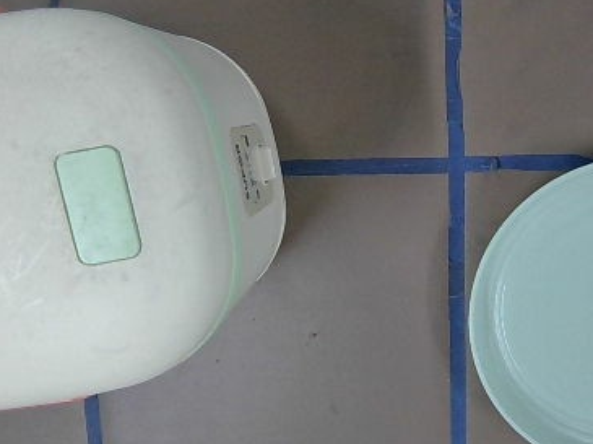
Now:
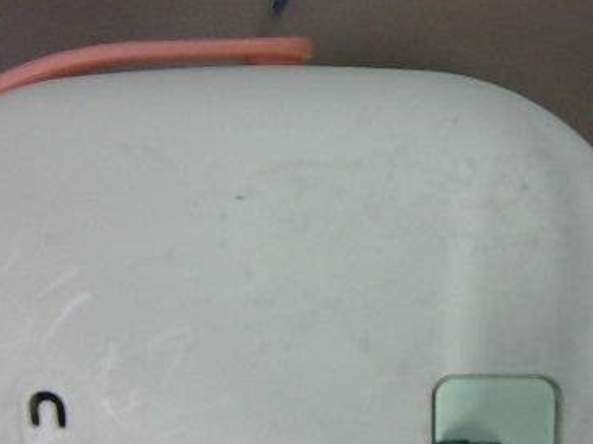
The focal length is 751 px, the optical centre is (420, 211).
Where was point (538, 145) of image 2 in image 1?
[86, 30]
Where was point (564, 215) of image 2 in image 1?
[102, 61]
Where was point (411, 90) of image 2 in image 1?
[25, 15]
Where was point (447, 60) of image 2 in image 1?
[173, 25]
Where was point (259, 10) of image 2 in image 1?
hidden
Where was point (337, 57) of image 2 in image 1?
hidden
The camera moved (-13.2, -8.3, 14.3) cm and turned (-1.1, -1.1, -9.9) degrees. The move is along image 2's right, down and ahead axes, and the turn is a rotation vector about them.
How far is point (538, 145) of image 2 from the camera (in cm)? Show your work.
Same point in image 1: (86, 30)
Lens distortion: small
With the camera's turn undone = (86, 30) rotated by (1.1, 1.1, 9.9) degrees = (138, -37)
Disparity in x = 138 - 538 = -400 px
Pixels from centre = 138 - 420 = -282 px
Depth = (focal length * move right - pixels from centre * move ahead) / disparity = (751 * (-13.2) - (-282) * 14.3) / (-400) = (-9913.2 - (-4032.6)) / (-400) = -5880.6 / (-400) = 14.7 cm
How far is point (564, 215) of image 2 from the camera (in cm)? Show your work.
Same point in image 1: (102, 61)
Lens distortion: small
With the camera's turn undone = (102, 61) rotated by (1.1, 1.1, 9.9) degrees = (149, -4)
Disparity in x = 149 - 564 = -415 px
Pixels from centre = 149 - 420 = -271 px
Depth = (focal length * move right - pixels from centre * move ahead) / disparity = (751 * (-13.2) - (-271) * 14.3) / (-415) = (-9913.2 - (-3875.3)) / (-415) = -6037.9 / (-415) = 14.5 cm
